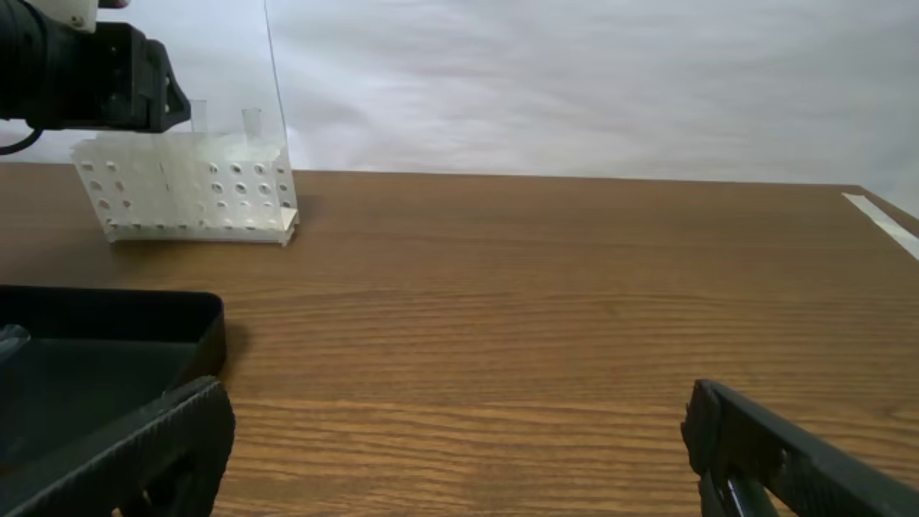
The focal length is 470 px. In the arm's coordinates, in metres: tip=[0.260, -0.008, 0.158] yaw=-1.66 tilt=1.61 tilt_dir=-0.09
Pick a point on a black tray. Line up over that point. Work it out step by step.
Black tray: pixel (122, 343)
Where the gripper would land: below the image
Gap right in the image ~ -0.252 m
Gap up in the image ~ 0.172 m
Image right, in the arm's axes = (cos(yaw), sin(yaw)) = (cos(-1.66), sin(-1.66)) = (-0.089, -0.996)
Image up, in the arm's axes = (-sin(yaw), cos(yaw)) = (0.996, -0.089)
Move = gap right * image right + gap up * image up = -0.252 * (-0.089, -0.996) + 0.172 * (0.996, -0.089) = (0.194, 0.236) m
Goal = tip + move = (0.260, -0.008) + (0.194, 0.236) = (0.454, 0.228) m
Distance to move = sqrt(0.194**2 + 0.236**2) = 0.306 m
Already lined up (within 0.02 m)? 0.306 >= 0.02, so no
